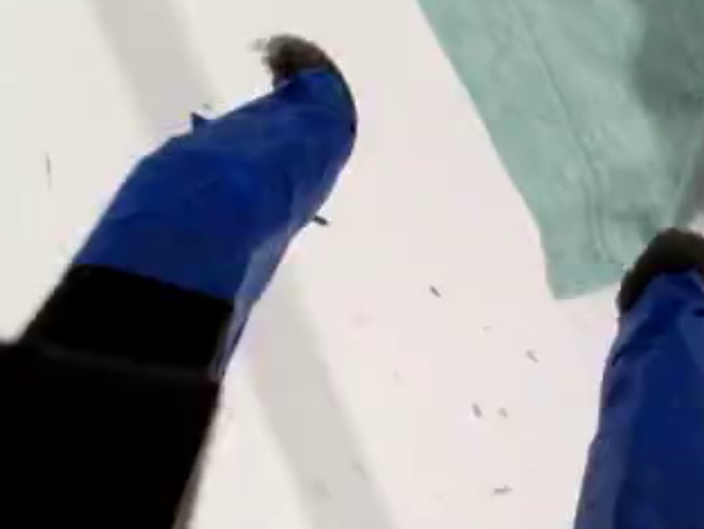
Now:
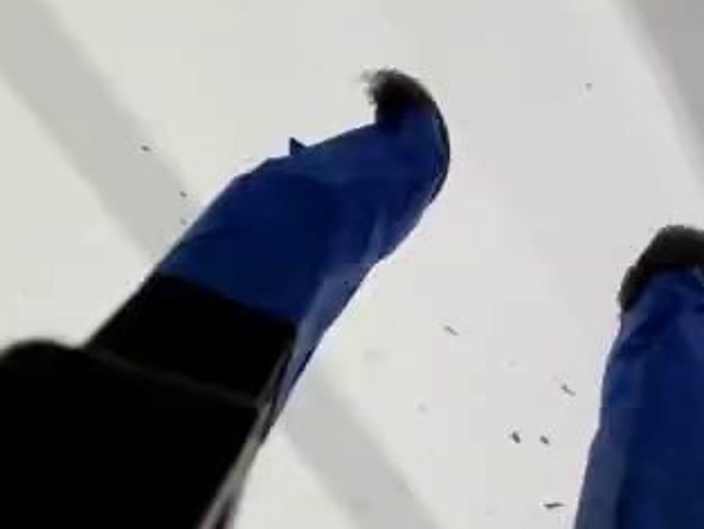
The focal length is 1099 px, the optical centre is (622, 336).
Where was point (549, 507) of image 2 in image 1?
[500, 492]
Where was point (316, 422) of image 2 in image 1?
[290, 394]
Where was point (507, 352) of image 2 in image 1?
[482, 313]
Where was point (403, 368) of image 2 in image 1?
[383, 331]
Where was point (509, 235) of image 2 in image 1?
[499, 186]
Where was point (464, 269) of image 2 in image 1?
[454, 222]
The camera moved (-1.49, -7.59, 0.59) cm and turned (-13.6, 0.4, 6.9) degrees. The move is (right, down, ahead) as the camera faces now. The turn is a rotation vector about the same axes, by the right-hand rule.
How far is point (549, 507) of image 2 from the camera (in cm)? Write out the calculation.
Match in image 1: (500, 492)
Lens distortion: small
Corrected for the turn = (500, 492) rotated by (13.6, -0.4, -6.9) degrees = (497, 244)
Disparity in y = 244 − 507 = -263 px
Pixels from centre = 244 − 336 = -92 px
Depth = (focal length × move down − pixels from centre × move ahead) / disparity = (1099 × (-7.59) − (-92) × 0.59) / (-263) = (-8341.41 − (-54.28)) / (-263) = -8287.13 / (-263) = 31.5 cm
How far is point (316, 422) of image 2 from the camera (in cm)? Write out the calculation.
Match in image 1: (290, 394)
Lens distortion: small
Corrected for the turn = (290, 394) rotated by (13.6, -0.4, -6.9) degrees = (271, 172)
Disparity in y = 172 − 422 = -250 px
Pixels from centre = 172 − 336 = -164 px
Depth = (focal length × move down − pixels from centre × move ahead) / disparity = (1099 × (-7.59) − (-164) × 0.59) / (-250) = (-8341.41 − (-96.76)) / (-250) = -8244.65 / (-250) = 33.0 cm
